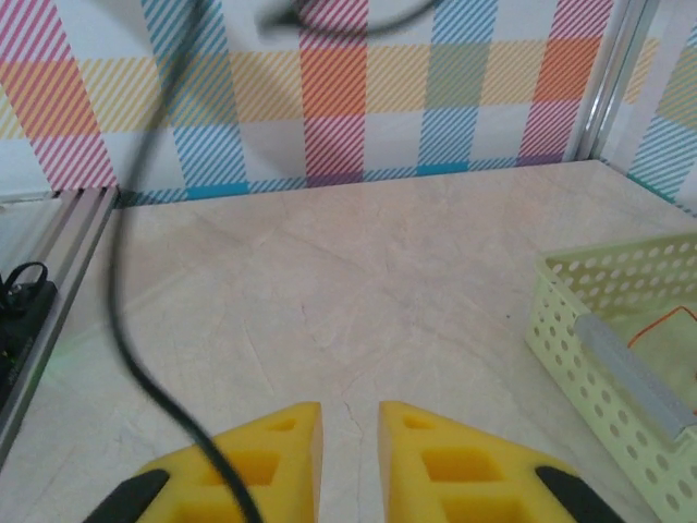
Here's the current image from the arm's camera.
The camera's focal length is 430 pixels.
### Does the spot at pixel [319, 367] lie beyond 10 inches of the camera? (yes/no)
Yes

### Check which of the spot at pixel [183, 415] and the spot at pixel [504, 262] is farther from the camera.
The spot at pixel [504, 262]

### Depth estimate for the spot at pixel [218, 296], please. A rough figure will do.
Approximately 16 inches

